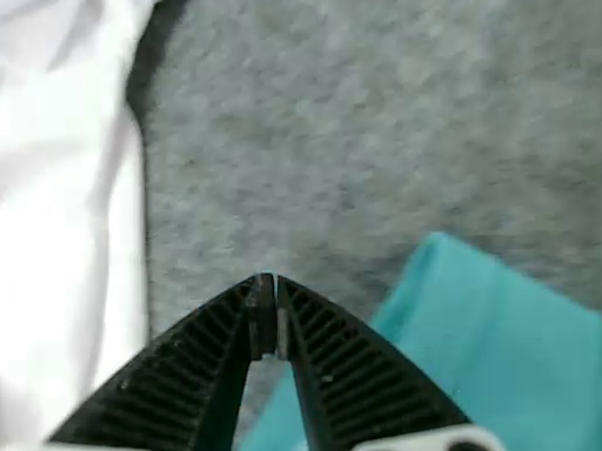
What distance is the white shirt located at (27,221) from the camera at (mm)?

About 137 millimetres

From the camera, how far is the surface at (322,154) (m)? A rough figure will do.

About 0.14 metres

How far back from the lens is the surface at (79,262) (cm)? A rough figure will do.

About 14 centimetres

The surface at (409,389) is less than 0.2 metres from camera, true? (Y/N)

Y

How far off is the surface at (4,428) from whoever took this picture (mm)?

About 142 millimetres

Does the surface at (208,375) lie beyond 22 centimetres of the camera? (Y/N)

N

